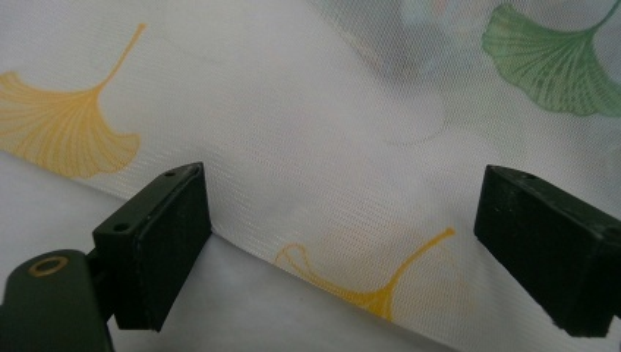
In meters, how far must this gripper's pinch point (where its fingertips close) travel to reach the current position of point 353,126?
0.028

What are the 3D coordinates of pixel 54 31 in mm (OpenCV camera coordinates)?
(-98, -56, 121)

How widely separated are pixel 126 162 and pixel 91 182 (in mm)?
13

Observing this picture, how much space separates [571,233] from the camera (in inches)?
2.56

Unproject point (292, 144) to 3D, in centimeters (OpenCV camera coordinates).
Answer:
(-0.7, -1.2, 11.6)

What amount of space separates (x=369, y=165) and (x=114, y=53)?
0.106m

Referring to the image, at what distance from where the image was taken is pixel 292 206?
0.108m

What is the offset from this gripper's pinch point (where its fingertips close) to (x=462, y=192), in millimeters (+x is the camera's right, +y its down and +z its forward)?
(45, -1, 1)

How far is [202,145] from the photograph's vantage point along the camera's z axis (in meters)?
0.113

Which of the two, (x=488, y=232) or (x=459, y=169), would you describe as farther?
(x=459, y=169)

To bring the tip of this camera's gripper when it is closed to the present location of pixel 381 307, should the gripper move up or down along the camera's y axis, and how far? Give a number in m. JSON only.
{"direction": "down", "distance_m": 0.033}

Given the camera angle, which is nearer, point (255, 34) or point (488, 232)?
point (488, 232)

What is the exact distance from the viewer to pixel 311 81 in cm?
12.6

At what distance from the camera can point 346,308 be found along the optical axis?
0.319 feet

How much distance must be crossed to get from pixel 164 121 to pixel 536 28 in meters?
0.142

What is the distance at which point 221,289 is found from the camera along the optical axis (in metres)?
0.098

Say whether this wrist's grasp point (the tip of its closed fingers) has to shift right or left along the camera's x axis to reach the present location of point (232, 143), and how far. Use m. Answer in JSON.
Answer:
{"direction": "left", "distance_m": 0.038}

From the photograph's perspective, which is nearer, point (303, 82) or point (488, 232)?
point (488, 232)

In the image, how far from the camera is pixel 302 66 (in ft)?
0.421

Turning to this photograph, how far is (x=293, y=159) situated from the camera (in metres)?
0.114

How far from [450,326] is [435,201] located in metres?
0.040

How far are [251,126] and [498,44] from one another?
0.098 m

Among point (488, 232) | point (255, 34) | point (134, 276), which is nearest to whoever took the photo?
point (134, 276)

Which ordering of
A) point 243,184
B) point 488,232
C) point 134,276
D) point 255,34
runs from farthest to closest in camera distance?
point 255,34
point 243,184
point 488,232
point 134,276

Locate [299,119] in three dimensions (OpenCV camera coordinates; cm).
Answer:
(-0.4, -2.1, 11.9)

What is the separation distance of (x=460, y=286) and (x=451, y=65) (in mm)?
82

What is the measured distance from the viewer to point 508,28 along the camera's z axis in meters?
0.118
